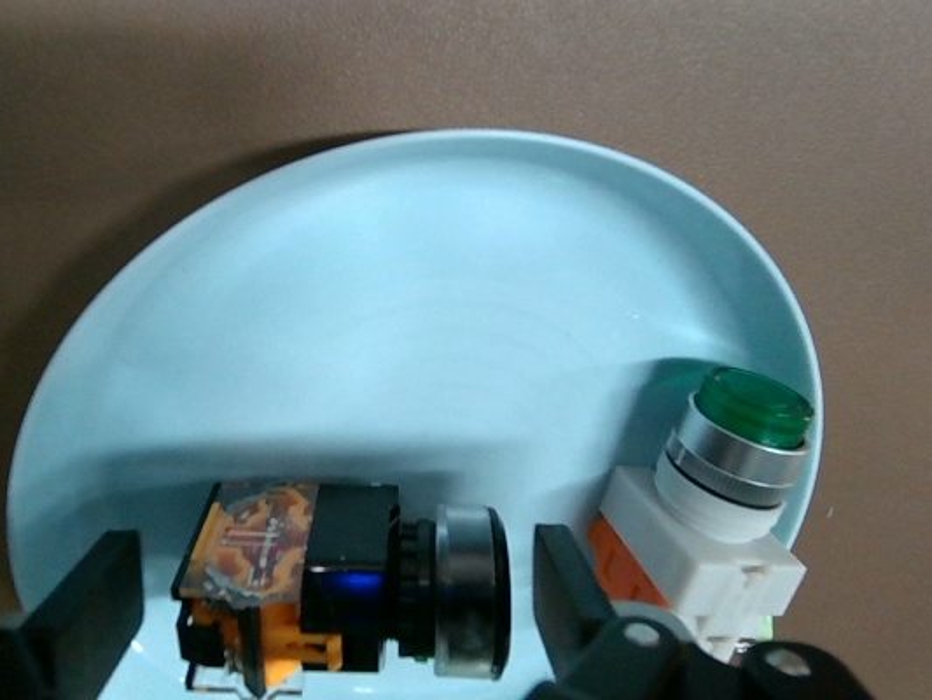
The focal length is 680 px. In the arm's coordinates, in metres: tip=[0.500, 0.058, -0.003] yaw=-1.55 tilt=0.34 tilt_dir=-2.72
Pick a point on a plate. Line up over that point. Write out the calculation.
Plate: at (453, 315)
Going straight down, the gripper lands at: (341, 544)
Error right in the picture ≈ 0.028 m
Error up in the picture ≈ 0.056 m
Picture right, in the arm's axes = (cos(yaw), sin(yaw)) = (cos(-1.55), sin(-1.55)) = (0.021, -1.000)
Picture up, in the arm's axes = (-sin(yaw), cos(yaw)) = (1.000, 0.021)
Move = error right * picture right + error up * picture up = 0.028 * (0.021, -1.000) + 0.056 * (1.000, 0.021) = (0.057, -0.027) m
New position = tip + move = (0.500, 0.058) + (0.057, -0.027) = (0.557, 0.031) m
Distance to move = sqrt(0.057^2 + (-0.027)^2) = 0.063 m
Lined up already (within 0.02 m)? 0.063 >= 0.02, so no
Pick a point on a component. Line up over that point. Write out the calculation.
Component: at (301, 576)
Going straight down, the gripper lands at: (341, 544)
Error right in the picture ≈ -0.010 m
Error up in the picture ≈ 0.018 m, ignoring height (the point only appears below the landing spot because of the viewpoint)
Picture right, in the arm's axes = (cos(yaw), sin(yaw)) = (cos(-1.55), sin(-1.55)) = (0.021, -1.000)
Picture up, in the arm's axes = (-sin(yaw), cos(yaw)) = (1.000, 0.021)
Move = error right * picture right + error up * picture up = -0.010 * (0.021, -1.000) + 0.018 * (1.000, 0.021) = (0.018, 0.010) m
New position = tip + move = (0.500, 0.058) + (0.018, 0.010) = (0.518, 0.068) m
Distance to move = sqrt(0.018^2 + 0.010^2) = 0.021 m
Lined up already (within 0.02 m)? 0.021 >= 0.02, so no
